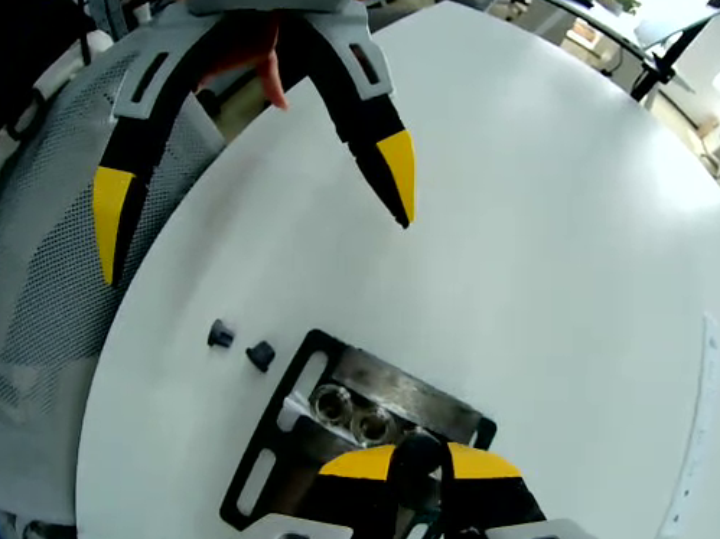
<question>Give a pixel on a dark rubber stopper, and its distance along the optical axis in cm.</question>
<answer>x=417, y=456, 10.8 cm</answer>
